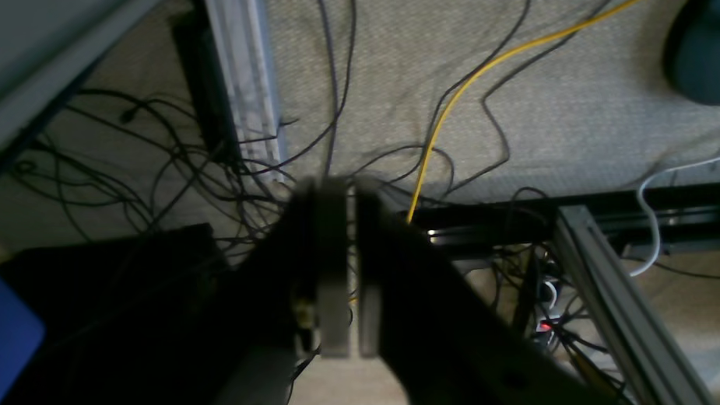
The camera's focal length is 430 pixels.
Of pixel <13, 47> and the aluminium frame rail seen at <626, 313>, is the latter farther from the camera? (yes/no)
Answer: yes
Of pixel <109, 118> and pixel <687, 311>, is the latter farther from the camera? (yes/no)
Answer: yes
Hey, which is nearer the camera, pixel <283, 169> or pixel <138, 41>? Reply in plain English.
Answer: Of pixel <138, 41> and pixel <283, 169>, the one nearer the lens is pixel <138, 41>.
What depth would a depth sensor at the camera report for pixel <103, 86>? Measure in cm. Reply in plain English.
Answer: Along the camera's viewing axis, pixel <103, 86> is 64 cm out.
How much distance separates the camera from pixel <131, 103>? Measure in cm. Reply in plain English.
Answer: The camera is separated from pixel <131, 103> by 66 cm.
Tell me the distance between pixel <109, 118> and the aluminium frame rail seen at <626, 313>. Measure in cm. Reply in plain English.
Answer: Pixel <109, 118> and the aluminium frame rail seen at <626, 313> are 83 cm apart.
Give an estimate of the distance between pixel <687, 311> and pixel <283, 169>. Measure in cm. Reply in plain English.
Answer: Pixel <687, 311> and pixel <283, 169> sit about 103 cm from each other.
